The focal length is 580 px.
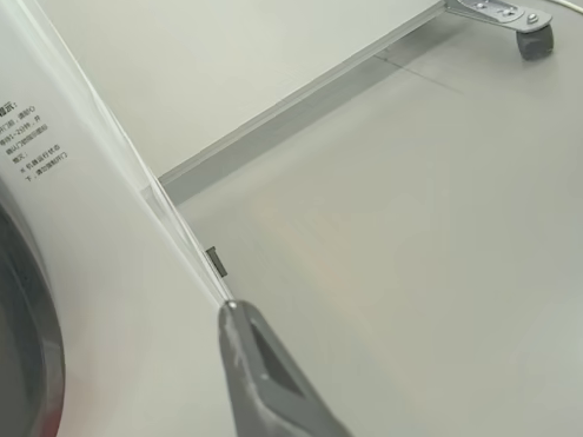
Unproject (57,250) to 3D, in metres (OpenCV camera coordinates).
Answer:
(-0.151, 0.018, 0.361)

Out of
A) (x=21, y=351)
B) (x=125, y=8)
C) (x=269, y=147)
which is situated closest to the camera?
(x=21, y=351)

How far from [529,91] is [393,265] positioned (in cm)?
34.6

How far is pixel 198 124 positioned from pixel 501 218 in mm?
501

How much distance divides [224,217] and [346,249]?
10.74 inches

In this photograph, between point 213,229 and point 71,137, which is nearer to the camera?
point 71,137

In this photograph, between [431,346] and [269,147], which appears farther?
[269,147]

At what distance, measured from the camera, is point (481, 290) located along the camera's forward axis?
0.711 meters

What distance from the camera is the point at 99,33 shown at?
0.902 meters

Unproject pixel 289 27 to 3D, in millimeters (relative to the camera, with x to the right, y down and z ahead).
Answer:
(-11, -304, 1017)

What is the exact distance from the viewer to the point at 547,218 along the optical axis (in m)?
0.758

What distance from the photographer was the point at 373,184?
0.937 meters

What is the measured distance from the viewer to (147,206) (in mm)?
382

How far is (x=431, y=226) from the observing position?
0.818 meters

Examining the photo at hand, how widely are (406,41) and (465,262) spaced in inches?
21.68

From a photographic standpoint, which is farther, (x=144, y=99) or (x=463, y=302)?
(x=144, y=99)

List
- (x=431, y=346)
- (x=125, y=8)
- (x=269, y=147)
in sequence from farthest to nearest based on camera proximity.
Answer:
1. (x=269, y=147)
2. (x=125, y=8)
3. (x=431, y=346)

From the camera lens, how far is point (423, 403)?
0.624 meters

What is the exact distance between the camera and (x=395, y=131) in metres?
1.022

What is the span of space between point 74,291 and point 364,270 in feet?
1.601

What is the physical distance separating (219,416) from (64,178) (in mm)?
249

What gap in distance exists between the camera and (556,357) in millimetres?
616

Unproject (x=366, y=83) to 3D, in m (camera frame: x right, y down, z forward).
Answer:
(0.124, -0.239, 1.159)
